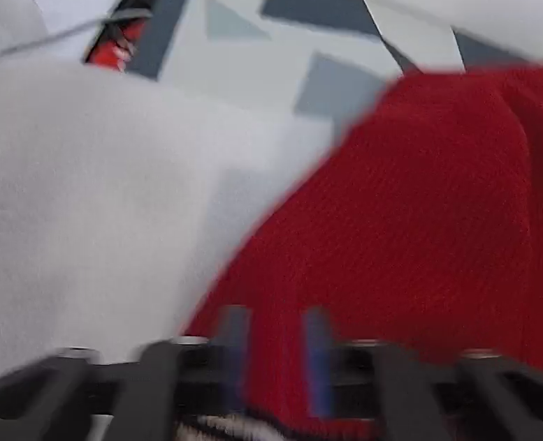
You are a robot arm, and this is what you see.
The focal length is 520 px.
[INFO] nearest to cam (the spot at <145, 15>|the white foam sheet at <30, 208>): the white foam sheet at <30, 208>
[INFO] deeper object, the spot at <138, 157> vs the spot at <281, 95>: the spot at <281, 95>
[INFO] the spot at <507, 33> distance to camera: 0.435 m
[INFO] depth to the spot at <87, 108>: 0.288 m
